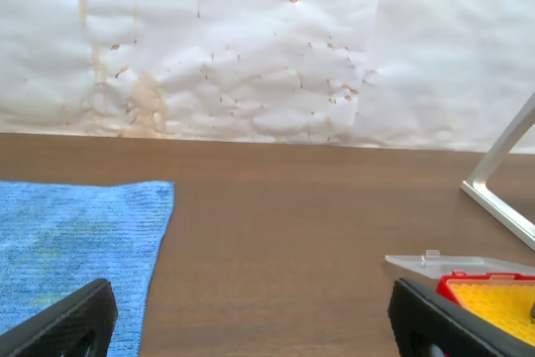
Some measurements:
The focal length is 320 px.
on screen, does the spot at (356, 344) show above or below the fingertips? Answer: Below
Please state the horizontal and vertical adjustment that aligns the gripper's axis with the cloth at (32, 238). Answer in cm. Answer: Left: 24.4 cm, down: 13.7 cm
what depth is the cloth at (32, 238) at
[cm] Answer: Approx. 34.5 cm
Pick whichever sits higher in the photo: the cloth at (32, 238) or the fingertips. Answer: The cloth at (32, 238)
